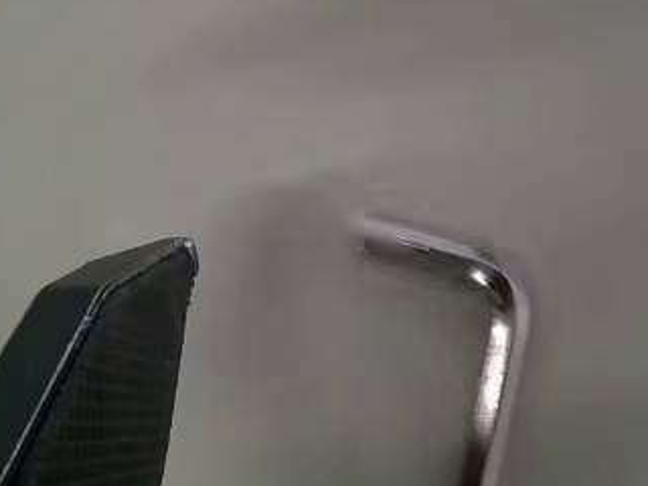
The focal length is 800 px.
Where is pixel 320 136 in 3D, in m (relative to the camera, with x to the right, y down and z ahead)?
(0.000, -0.018, 0.135)

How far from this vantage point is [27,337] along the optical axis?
0.07m

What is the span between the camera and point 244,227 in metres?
0.13

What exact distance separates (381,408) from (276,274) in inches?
1.05

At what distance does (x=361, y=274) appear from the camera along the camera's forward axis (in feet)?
0.42

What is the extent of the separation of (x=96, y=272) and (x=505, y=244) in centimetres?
6.9

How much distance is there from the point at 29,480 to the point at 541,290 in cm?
8.7

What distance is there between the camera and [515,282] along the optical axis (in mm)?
126

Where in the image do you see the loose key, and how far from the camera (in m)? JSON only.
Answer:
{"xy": [487, 426], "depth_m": 0.122}

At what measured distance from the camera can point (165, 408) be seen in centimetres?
8.9

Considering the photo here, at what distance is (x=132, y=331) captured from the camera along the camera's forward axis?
0.08 metres

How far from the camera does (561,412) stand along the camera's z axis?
0.12 m

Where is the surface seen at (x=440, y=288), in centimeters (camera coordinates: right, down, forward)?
(1.9, 0.7, 12.7)

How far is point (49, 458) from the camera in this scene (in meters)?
0.06
